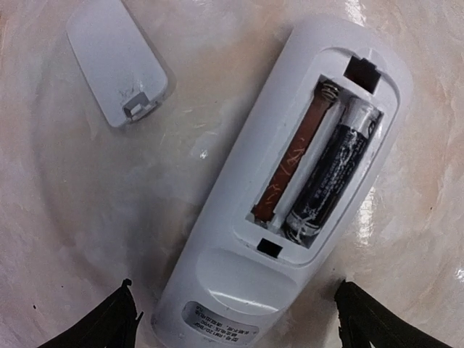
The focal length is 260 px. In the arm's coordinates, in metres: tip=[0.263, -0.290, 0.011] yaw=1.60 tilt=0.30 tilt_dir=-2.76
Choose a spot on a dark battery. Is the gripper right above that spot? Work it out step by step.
Dark battery: pixel (338, 161)
Going straight down, the gripper lands at: (235, 301)
Offset right in the picture ≈ 0.031 m
Offset up in the picture ≈ 0.058 m
Picture right, in the arm's axes = (cos(yaw), sin(yaw)) = (cos(1.60), sin(1.60)) = (-0.029, 1.000)
Picture up, in the arm's axes = (-sin(yaw), cos(yaw)) = (-1.000, -0.029)
Move = offset right × picture right + offset up × picture up = 0.031 × (-0.029, 1.000) + 0.058 × (-1.000, -0.029) = (-0.059, 0.029) m
New position = tip + move = (0.263, -0.290) + (-0.059, 0.029) = (0.204, -0.261) m
Length of the move = √((-0.059)² + 0.029²) = 0.066 m
Lined up (within 0.02 m)? 0.066 ≥ 0.02, so no
